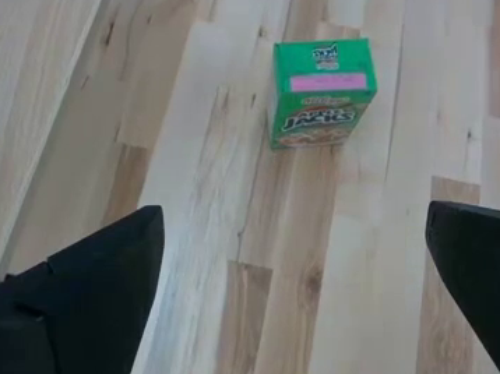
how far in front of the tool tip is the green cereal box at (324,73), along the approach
~23cm
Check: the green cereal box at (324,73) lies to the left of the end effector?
no
